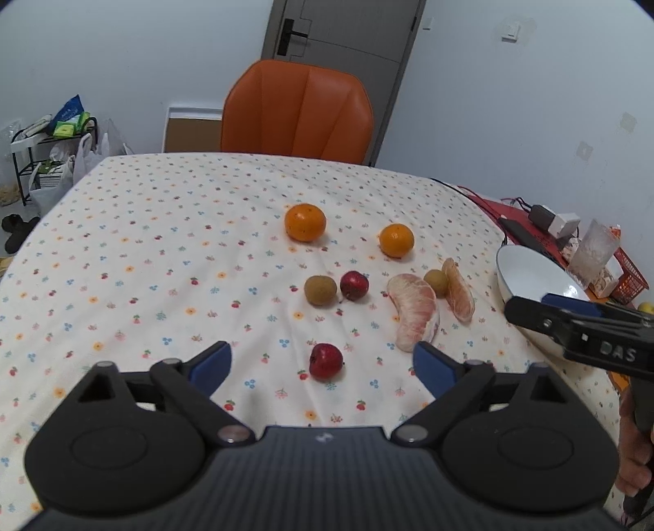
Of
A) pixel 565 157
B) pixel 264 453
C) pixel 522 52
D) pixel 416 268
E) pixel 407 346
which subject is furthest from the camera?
pixel 522 52

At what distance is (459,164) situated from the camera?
1.250 metres

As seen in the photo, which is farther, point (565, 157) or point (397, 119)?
point (397, 119)

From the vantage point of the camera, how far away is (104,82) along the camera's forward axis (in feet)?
3.891

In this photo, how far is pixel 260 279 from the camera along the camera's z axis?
0.268 metres

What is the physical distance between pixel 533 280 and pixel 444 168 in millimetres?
1162

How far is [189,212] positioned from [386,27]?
1867 mm

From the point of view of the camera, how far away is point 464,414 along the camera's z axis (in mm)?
68

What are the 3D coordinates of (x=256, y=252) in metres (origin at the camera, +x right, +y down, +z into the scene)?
(-0.066, -0.020, 0.296)

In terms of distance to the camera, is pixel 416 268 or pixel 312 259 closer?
pixel 312 259

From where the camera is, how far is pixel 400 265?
0.335 meters

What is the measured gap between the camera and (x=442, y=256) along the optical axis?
0.376m

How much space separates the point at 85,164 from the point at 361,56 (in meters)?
1.712

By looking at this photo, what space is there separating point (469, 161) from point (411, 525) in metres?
1.422

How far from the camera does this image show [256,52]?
137.9 centimetres

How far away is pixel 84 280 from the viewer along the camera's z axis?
0.695 feet

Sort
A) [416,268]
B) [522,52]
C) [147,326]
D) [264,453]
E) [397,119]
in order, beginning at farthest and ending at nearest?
1. [397,119]
2. [522,52]
3. [416,268]
4. [147,326]
5. [264,453]

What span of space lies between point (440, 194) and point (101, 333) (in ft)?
1.911

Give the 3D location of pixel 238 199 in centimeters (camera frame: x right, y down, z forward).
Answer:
(-10.7, -9.2, 36.5)

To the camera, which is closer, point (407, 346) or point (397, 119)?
point (407, 346)

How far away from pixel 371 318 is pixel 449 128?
1.397m

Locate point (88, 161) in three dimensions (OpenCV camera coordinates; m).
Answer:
(-1.255, -0.595, 1.178)

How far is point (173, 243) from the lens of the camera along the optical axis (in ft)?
0.911
